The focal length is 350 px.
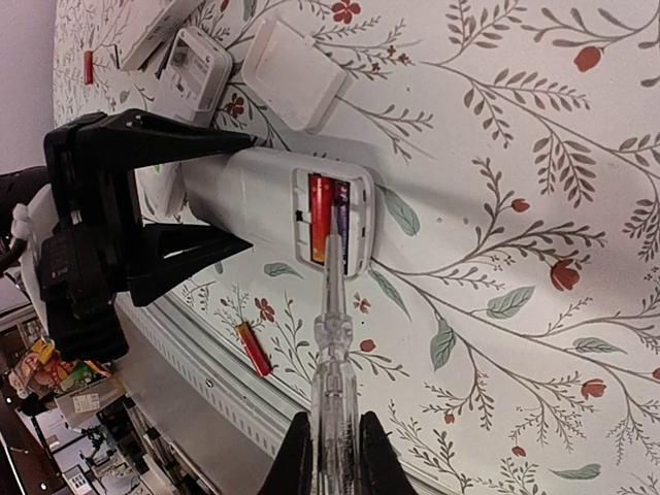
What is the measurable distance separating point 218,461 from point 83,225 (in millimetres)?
463

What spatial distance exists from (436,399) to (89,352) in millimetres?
160

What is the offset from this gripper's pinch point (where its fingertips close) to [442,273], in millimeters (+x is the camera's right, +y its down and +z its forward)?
(46, -40, 53)

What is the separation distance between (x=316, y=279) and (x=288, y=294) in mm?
27

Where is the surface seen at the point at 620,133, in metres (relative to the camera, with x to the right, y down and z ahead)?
(0.097, -0.038, 0.087)

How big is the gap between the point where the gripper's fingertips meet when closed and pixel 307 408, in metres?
0.162

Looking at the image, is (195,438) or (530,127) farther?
(195,438)

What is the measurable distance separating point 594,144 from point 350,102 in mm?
102

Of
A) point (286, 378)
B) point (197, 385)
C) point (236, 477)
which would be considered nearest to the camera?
point (286, 378)

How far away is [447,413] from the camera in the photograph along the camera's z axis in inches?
6.53

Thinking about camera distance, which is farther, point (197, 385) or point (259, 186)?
point (197, 385)

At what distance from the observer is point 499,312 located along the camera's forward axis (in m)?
0.135

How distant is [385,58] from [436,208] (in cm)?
6.6

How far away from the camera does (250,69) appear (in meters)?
0.167

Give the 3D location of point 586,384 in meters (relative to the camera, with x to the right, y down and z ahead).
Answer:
(0.110, 0.060, 0.116)

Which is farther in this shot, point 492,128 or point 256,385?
point 256,385

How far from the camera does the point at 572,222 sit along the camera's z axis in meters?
0.107

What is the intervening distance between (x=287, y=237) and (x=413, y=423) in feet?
0.418

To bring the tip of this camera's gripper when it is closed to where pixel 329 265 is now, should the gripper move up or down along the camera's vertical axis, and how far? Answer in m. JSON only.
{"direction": "up", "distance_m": 0.046}

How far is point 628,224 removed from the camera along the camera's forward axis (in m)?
0.093

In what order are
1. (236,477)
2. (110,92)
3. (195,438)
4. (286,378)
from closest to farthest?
(286,378), (110,92), (236,477), (195,438)

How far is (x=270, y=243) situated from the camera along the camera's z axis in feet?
0.584

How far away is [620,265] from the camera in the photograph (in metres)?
0.099

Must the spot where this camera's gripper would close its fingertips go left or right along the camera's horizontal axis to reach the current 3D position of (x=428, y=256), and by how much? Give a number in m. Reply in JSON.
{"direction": "right", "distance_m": 0.040}

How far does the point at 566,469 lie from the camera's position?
0.129 meters

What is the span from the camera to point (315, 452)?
2.78 inches

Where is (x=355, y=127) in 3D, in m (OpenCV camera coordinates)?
(0.010, -0.052, 0.150)
